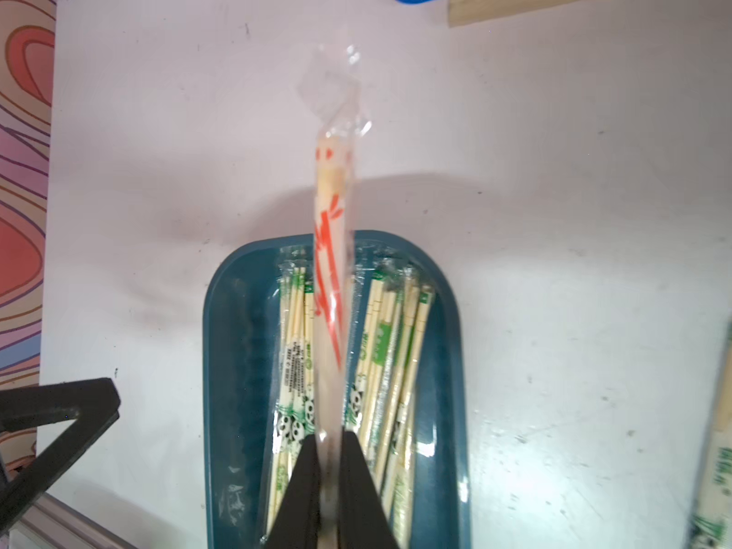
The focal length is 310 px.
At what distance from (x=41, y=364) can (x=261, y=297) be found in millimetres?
350

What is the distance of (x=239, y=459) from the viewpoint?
225 millimetres

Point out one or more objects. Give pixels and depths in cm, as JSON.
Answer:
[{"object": "storage box", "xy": [219, 333], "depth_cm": 21.1}]

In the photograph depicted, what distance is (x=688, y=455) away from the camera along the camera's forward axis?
18.6cm

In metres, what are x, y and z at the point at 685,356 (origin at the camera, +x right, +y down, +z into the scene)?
(0.173, 0.042, 0.187)

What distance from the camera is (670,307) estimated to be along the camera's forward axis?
0.189 metres

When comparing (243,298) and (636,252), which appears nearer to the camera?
(636,252)

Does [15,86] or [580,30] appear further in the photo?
[15,86]

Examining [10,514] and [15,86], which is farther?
[15,86]

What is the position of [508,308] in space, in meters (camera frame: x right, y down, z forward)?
(0.090, 0.020, 0.209)

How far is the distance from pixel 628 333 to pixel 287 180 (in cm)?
25.0

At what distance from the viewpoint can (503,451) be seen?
0.209m

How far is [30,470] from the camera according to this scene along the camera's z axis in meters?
0.110

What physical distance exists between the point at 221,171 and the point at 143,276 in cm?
13.8

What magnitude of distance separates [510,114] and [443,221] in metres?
0.076

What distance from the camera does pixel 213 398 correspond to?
206 millimetres

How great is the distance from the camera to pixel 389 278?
0.719ft

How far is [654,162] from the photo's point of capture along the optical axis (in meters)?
0.192
